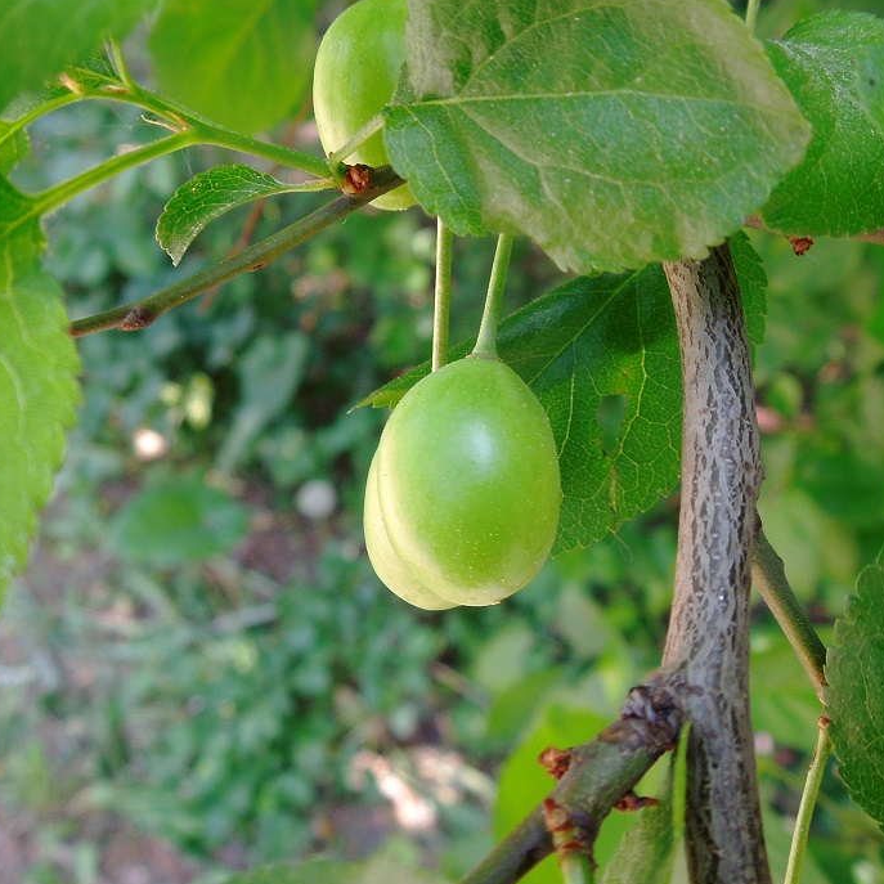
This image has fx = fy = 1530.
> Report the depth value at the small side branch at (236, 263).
About 0.151 m
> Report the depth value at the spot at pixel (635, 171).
About 0.143 m
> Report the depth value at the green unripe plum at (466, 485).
About 0.163 m
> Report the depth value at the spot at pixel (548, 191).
About 0.146 m
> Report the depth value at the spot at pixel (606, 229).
About 0.144 m
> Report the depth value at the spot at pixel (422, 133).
About 0.151 m
